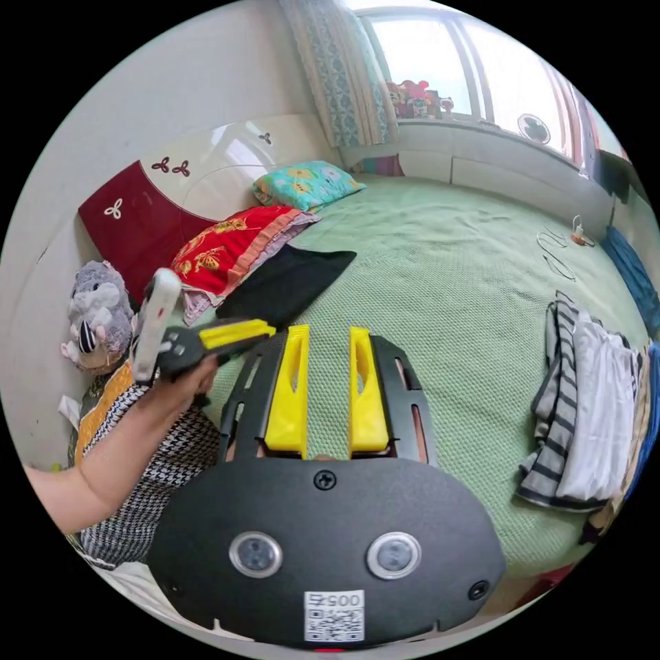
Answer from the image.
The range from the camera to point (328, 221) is 63 cm.
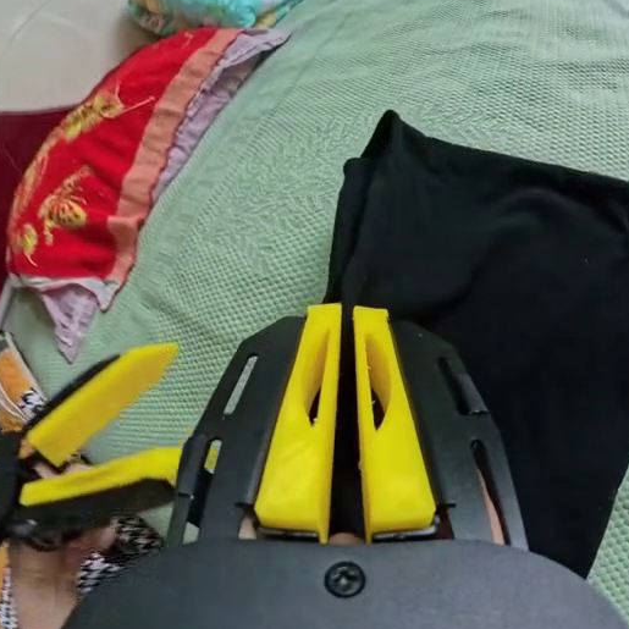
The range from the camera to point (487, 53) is 27 cm.
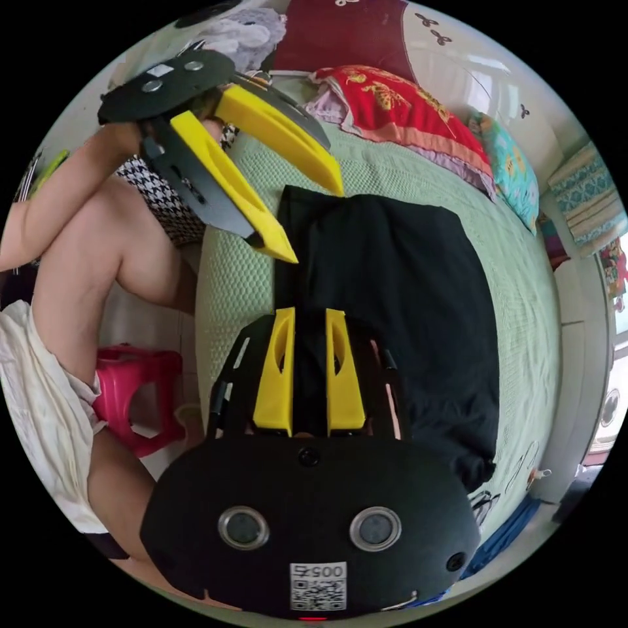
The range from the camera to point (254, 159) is 19 cm.
